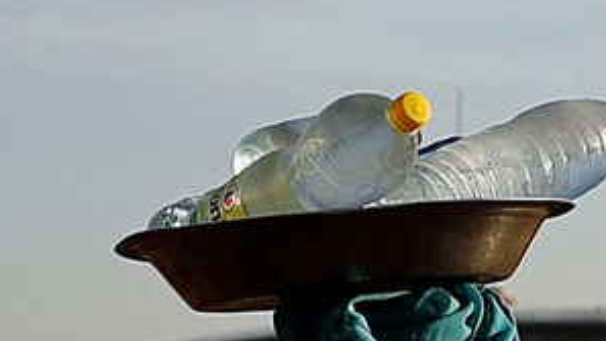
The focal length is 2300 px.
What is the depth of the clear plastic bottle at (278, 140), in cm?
262.7
